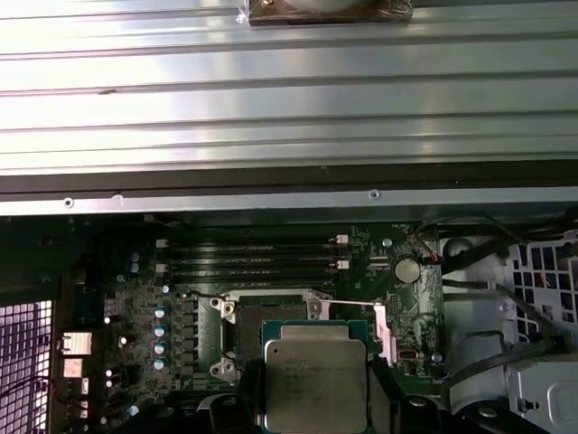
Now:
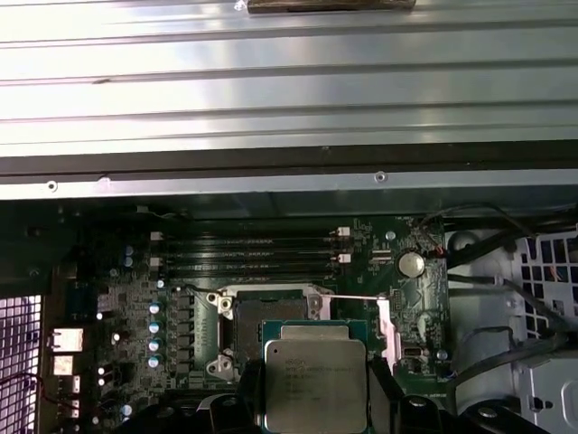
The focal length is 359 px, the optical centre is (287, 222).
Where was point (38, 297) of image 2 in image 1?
[49, 302]
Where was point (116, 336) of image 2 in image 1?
[123, 340]
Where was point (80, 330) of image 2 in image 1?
[89, 334]
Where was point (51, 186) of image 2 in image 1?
[67, 203]
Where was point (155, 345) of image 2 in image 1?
[161, 348]
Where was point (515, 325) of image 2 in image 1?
[507, 328]
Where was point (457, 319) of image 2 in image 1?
[451, 322]
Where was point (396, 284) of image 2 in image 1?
[393, 289]
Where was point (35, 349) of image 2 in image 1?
[46, 352]
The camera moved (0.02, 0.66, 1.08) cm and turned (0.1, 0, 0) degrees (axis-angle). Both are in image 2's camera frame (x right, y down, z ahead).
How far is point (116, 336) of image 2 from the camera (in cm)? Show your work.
Match in image 1: (123, 340)
Lens distortion: small
Without the rotation = (123, 340) rotated by (-0.1, 0, 0) degrees = (123, 341)
Shift in x = 123 − 116 = 7 px, too small to triangulate
Depth ≈ 27.8 cm
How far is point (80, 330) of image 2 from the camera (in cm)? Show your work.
Match in image 1: (89, 334)
Lens distortion: small
Without the rotation = (89, 334) rotated by (-0.1, 0, 0) degrees = (89, 335)
Shift in x = 89 − 80 = 9 px, too small to triangulate
Depth ≈ 26.2 cm
